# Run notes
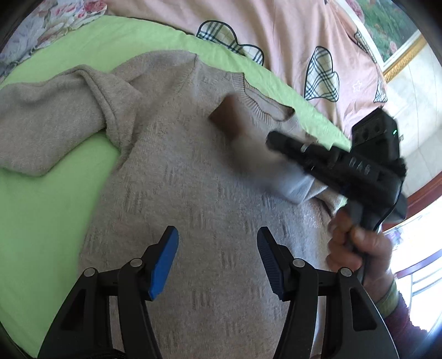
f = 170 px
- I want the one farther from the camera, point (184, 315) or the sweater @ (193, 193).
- The sweater @ (193, 193)
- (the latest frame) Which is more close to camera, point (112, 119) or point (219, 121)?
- Point (112, 119)
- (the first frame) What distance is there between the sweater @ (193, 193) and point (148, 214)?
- 0.054 m
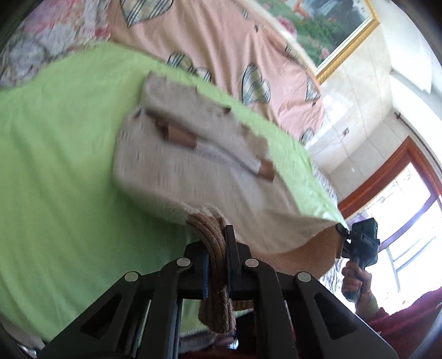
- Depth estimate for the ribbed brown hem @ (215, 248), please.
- 0.095 m
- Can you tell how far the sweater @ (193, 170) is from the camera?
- 0.288 m
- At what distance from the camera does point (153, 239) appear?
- 0.181 m
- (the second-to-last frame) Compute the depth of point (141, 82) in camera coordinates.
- 0.182 m
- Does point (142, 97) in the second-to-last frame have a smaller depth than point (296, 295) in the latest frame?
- No
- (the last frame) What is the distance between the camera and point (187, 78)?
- 0.531 m
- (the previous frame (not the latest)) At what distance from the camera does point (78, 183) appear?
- 0.111 m
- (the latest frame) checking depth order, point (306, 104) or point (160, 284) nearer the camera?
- Point (160, 284)
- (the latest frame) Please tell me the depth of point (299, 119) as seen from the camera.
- 0.899 m
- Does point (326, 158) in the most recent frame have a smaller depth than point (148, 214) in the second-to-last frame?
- No
